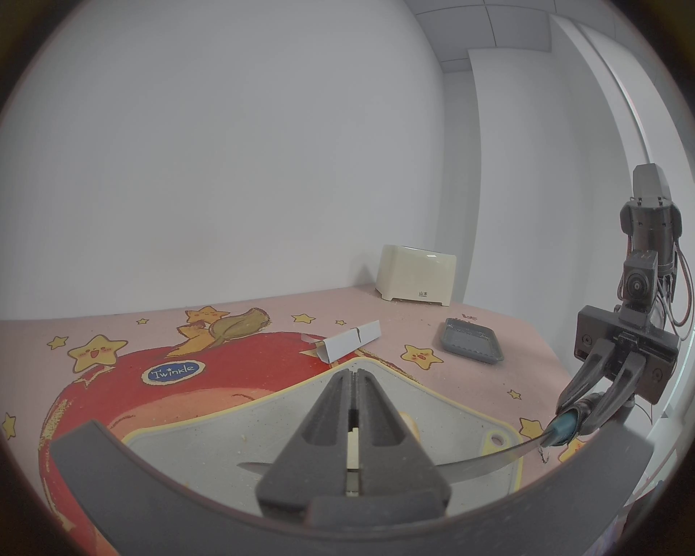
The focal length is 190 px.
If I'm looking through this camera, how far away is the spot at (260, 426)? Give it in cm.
Estimated at 10.7 cm.

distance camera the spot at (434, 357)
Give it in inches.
9.6 in.

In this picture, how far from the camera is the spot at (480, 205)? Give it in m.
Its depth is about 1.027 m.

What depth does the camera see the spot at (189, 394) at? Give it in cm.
11.4 cm, roughly.

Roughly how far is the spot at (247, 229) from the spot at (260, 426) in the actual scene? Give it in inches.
I'd say 12.9 in.

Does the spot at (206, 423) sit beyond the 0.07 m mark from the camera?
Yes

